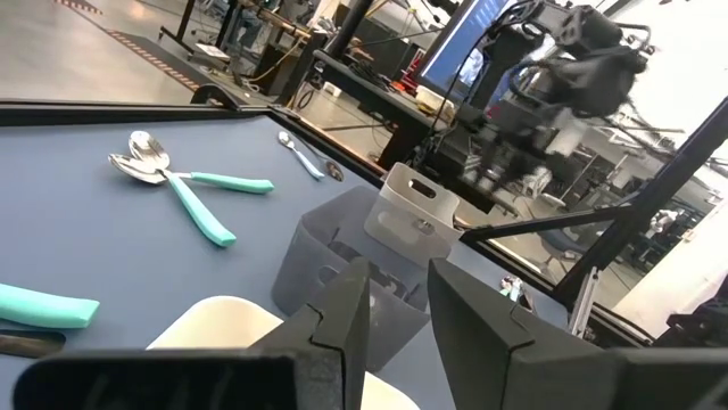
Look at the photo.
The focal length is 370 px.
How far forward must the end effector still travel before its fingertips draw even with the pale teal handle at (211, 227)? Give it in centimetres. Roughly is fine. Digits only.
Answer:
23
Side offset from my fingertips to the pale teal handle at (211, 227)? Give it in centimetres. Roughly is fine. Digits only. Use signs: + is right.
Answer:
-16
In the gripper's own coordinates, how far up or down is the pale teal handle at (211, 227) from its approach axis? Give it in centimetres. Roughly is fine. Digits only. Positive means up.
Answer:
-8
